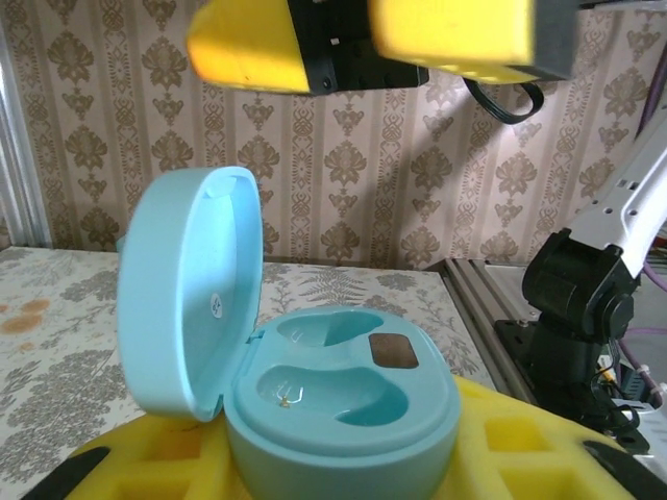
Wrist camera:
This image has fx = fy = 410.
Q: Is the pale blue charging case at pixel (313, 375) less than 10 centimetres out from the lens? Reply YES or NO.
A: YES
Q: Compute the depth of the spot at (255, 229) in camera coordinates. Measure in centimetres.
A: around 9.7 centimetres
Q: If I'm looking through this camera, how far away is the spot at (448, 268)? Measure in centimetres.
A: around 69.5 centimetres
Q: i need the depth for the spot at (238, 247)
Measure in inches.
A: around 3.8 inches
